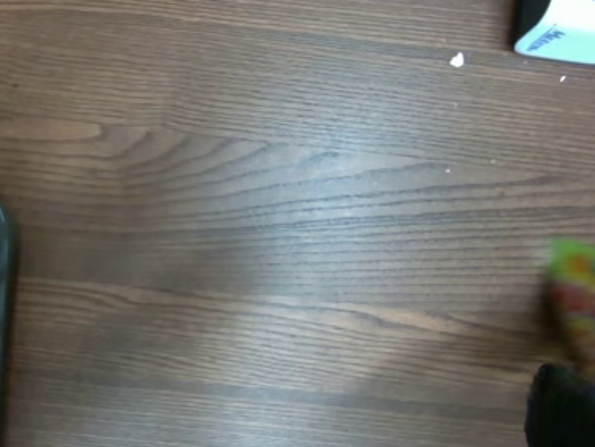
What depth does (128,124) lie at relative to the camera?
392 millimetres

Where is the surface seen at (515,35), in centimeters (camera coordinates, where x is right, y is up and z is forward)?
(17.4, 15.1, 42.5)

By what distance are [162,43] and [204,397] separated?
0.922ft

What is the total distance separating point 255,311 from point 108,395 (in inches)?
5.26

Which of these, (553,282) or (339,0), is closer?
(339,0)

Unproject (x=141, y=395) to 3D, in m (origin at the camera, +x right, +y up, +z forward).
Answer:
(-0.124, -0.136, 0.399)

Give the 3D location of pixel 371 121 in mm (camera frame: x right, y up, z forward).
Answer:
(58, 82, 416)

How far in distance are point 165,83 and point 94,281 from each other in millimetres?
165

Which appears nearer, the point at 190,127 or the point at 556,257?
the point at 190,127

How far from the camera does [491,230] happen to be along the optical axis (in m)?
0.431

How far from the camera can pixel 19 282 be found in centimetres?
38.4

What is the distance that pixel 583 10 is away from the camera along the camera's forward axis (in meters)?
0.370

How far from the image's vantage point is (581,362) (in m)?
0.429

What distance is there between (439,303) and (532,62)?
0.689 feet

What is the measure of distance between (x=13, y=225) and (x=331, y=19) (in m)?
0.297

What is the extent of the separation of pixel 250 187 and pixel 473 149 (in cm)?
18.3

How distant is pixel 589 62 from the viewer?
0.436m

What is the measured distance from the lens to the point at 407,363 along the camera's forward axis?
42.6 centimetres

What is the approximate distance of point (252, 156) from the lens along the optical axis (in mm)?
405

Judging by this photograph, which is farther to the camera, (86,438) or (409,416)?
(409,416)

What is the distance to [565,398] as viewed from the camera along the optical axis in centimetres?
8.5
